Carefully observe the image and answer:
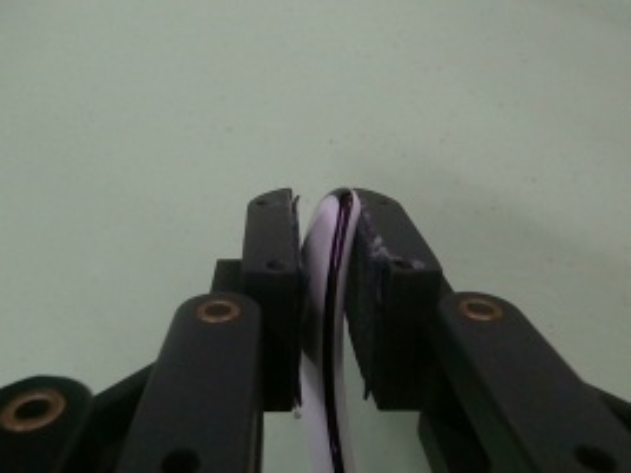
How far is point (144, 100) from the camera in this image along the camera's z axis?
6.68 inches

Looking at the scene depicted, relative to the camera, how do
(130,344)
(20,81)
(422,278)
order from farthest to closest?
(20,81) → (130,344) → (422,278)

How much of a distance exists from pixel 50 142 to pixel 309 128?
10.2cm

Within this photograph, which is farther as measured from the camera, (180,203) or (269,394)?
(180,203)

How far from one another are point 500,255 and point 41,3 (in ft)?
0.690

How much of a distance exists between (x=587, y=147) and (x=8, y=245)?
17.8cm

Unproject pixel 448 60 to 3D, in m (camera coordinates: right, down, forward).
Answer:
(0.034, -0.045, 0.133)

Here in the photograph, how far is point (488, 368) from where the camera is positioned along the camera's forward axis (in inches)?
2.53

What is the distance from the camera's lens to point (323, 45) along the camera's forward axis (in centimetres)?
14.9

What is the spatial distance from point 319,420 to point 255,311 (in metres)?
0.031

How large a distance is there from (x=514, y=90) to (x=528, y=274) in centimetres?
4.5

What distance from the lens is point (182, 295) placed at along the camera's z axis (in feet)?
0.459

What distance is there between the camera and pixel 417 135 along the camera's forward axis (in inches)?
5.11

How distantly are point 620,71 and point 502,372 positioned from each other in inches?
3.46

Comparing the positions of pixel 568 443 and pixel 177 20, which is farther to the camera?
pixel 177 20

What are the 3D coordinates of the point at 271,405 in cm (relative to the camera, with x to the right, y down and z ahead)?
(-0.7, 2.7, 8.1)

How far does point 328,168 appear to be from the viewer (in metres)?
0.136

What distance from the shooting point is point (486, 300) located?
79 millimetres

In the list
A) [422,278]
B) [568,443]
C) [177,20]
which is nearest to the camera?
[568,443]

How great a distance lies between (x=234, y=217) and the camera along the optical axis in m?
0.142

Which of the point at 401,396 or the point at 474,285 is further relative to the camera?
the point at 474,285

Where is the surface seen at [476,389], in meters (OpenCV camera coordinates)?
(0.020, 0.019, 0.063)

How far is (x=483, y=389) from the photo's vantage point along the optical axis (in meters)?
0.061
